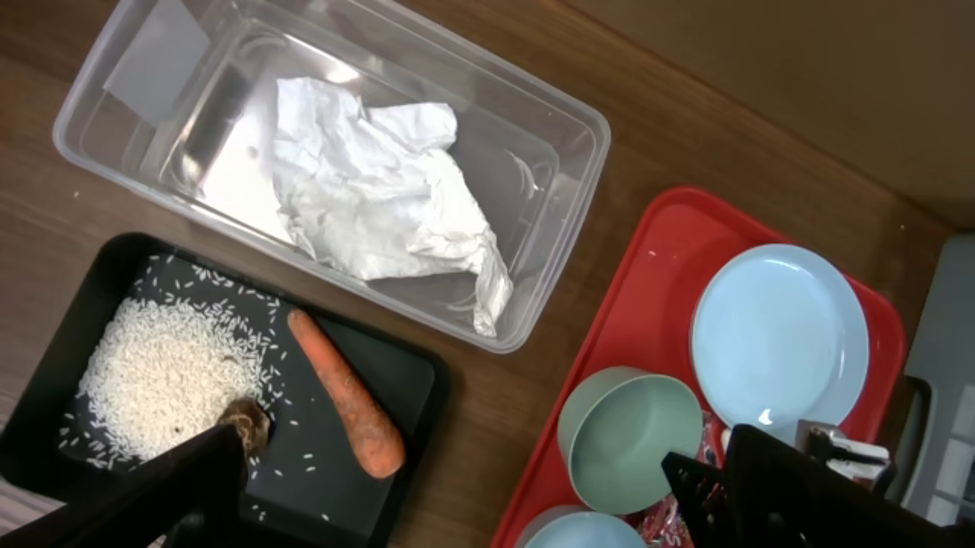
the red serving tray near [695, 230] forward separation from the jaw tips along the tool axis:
36.8 cm
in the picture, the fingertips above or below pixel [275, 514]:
above
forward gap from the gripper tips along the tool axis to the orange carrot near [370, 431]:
21.2 cm
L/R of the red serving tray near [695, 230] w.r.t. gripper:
right
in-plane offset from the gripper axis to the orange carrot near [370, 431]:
left 8.8 cm, down 19.8 cm
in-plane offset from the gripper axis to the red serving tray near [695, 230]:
right 19.6 cm, down 9.5 cm
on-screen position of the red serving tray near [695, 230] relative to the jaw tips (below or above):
above
